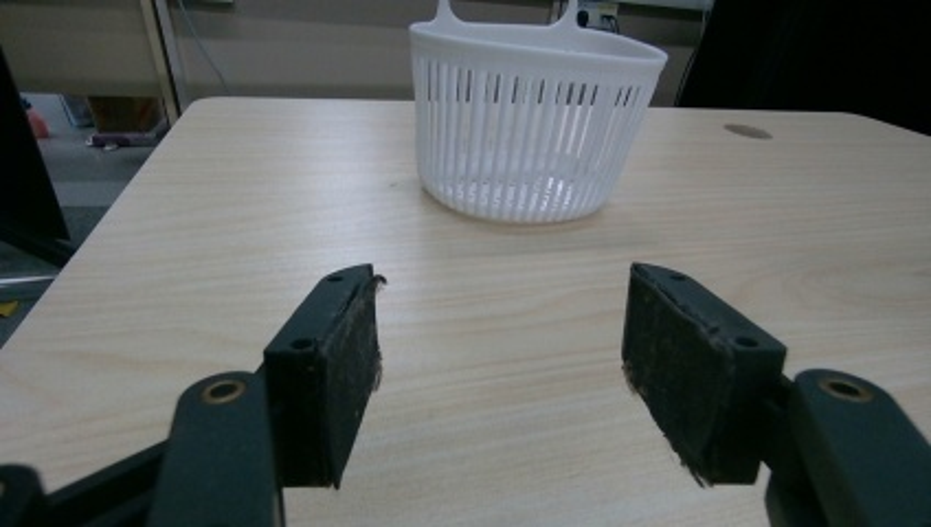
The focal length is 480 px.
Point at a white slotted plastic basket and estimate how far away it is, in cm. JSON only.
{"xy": [534, 93], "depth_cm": 23.5}
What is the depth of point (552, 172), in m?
0.263
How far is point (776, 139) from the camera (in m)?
0.516
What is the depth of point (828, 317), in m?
0.235
